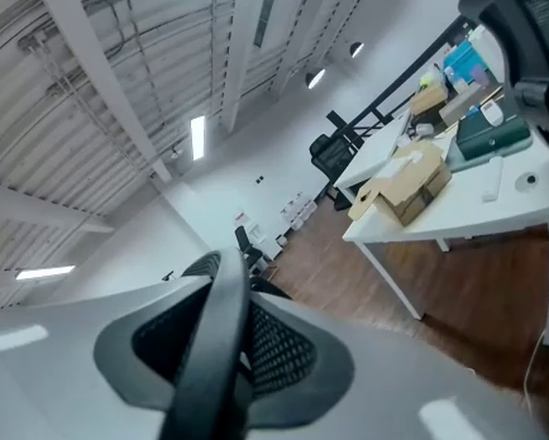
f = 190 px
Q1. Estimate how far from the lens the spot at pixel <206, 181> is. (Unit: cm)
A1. 363.5 cm.

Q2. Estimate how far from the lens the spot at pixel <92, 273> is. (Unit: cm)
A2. 273.8 cm.

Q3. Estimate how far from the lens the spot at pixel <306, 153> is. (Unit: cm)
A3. 404.3 cm.

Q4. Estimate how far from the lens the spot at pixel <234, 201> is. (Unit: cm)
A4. 373.4 cm.

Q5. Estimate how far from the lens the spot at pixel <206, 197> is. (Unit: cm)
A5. 361.0 cm.

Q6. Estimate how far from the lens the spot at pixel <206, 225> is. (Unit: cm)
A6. 346.5 cm.

